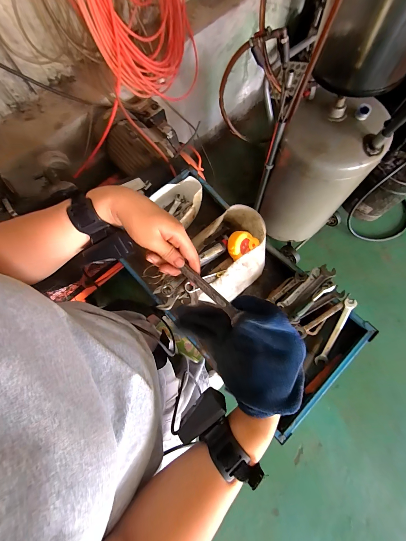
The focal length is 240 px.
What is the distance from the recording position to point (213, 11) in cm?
103.0

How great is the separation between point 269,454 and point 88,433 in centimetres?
155.3

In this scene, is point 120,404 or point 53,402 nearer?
point 53,402

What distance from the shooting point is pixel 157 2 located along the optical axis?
895 mm

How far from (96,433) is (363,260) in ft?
4.95

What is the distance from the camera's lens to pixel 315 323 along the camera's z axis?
594mm

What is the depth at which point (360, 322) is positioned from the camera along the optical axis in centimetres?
59.3

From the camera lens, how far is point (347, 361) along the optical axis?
57.1 centimetres

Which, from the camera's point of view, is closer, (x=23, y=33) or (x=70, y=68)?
(x=23, y=33)

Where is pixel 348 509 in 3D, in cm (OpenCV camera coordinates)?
(63.5, 104.3, 104.6)

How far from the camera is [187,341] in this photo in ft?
2.62

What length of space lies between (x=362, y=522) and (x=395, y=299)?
1.01 meters

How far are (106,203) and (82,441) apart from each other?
0.24 metres

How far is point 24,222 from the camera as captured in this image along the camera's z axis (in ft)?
1.01

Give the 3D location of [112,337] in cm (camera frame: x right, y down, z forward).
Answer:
(-11.9, 8.9, 31.5)

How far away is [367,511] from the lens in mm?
1015

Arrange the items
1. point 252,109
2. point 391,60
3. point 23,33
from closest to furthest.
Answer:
1. point 391,60
2. point 23,33
3. point 252,109

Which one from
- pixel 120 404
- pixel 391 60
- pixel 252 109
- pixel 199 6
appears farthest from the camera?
pixel 252 109

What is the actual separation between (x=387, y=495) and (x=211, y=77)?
6.788ft

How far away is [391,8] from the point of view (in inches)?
20.07

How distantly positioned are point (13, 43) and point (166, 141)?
1.870ft

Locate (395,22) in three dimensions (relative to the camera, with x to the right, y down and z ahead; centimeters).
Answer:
(41.8, -53.9, 52.0)
